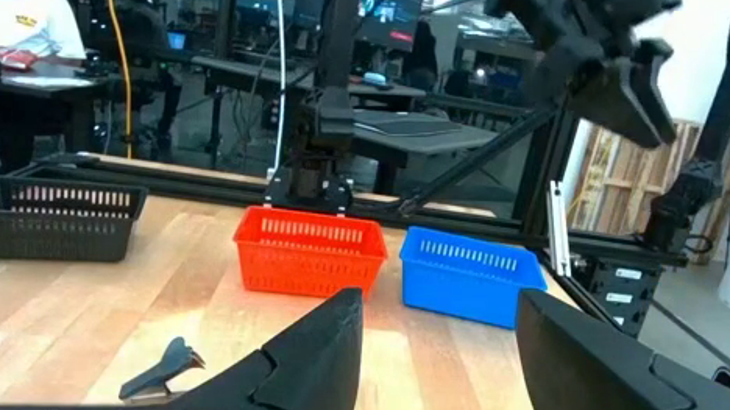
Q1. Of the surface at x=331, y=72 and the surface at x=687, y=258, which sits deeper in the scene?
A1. The surface at x=687, y=258.

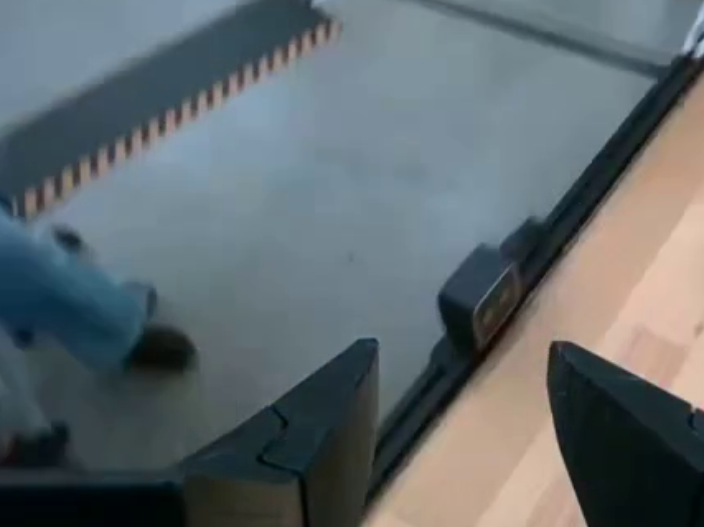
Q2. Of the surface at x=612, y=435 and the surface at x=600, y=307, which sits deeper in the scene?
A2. The surface at x=600, y=307.

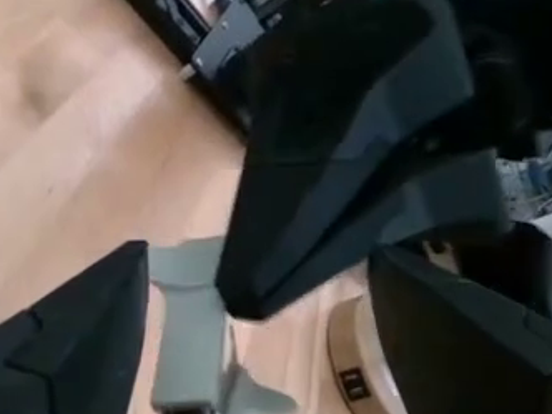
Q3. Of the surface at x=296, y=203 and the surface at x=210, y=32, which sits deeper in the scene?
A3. The surface at x=210, y=32.

